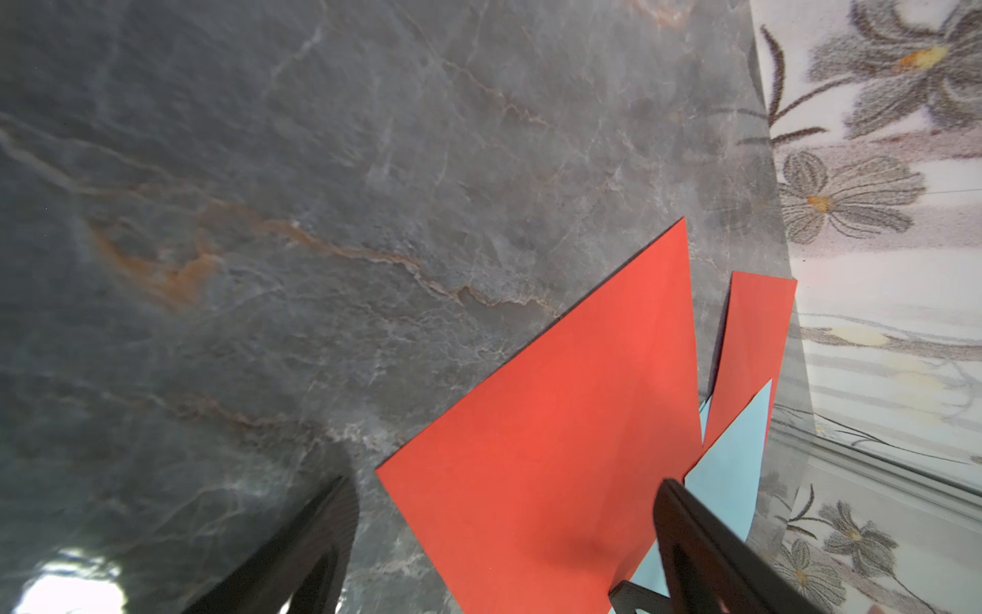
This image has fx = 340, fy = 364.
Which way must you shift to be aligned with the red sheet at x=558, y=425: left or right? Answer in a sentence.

Aligning the TCP with the red sheet at x=558, y=425 requires a shift to the right.

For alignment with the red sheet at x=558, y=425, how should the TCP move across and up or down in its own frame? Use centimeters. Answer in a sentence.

It's 2.6 centimeters right and 2.5 centimeters down in the gripper's frame.

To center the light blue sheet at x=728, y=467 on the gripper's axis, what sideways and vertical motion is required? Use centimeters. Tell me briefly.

Shift 20.8 centimeters right and 17.8 centimeters down.

